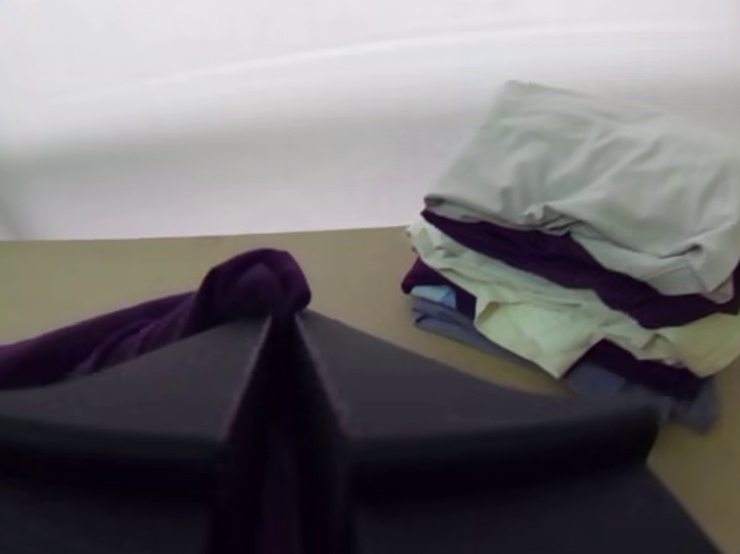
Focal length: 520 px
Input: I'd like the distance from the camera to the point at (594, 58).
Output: Roughly 56.3 cm
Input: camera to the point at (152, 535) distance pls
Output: Roughly 3.6 cm
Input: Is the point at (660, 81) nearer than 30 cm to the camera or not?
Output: No
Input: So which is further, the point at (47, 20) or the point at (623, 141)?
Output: The point at (47, 20)
